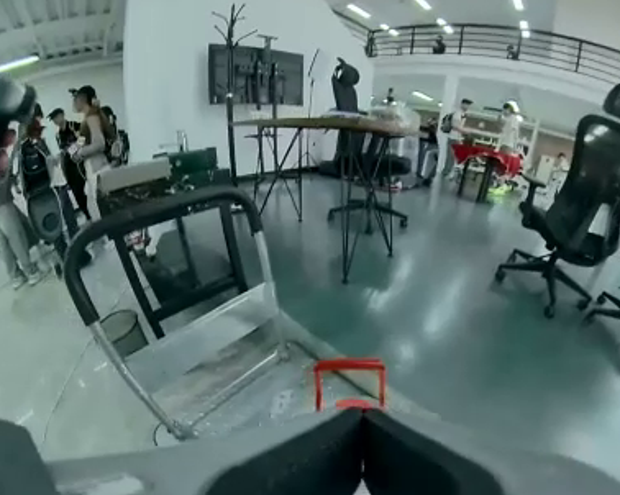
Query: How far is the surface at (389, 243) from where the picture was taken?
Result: 1.479 meters
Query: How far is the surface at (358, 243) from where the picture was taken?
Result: 1.665 meters
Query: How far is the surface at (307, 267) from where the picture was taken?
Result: 1.389 meters
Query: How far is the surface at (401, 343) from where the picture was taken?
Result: 0.850 meters
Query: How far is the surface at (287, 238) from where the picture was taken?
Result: 1.770 meters
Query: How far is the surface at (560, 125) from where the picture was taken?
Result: 3.622 meters
